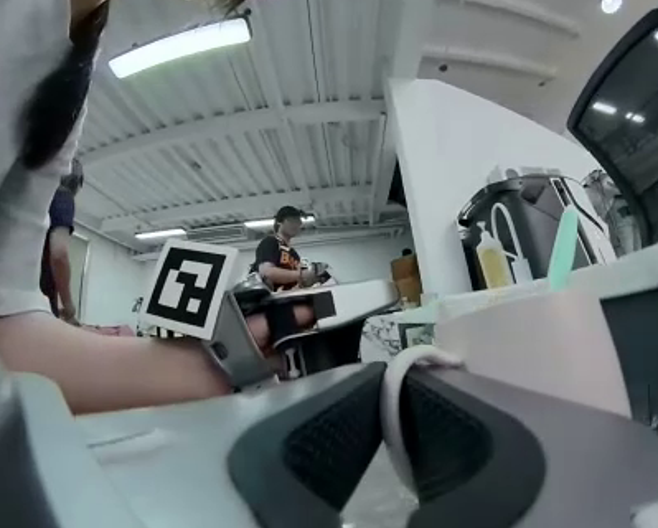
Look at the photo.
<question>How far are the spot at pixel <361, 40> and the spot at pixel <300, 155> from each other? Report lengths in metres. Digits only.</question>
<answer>1.681</answer>
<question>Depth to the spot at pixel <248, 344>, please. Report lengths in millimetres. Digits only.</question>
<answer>161</answer>
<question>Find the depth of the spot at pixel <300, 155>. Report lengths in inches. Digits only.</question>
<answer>120.9</answer>
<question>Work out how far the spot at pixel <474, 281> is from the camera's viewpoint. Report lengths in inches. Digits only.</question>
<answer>50.1</answer>
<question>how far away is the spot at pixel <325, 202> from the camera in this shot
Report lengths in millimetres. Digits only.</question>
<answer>3921</answer>
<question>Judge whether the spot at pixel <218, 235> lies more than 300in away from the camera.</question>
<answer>No.</answer>
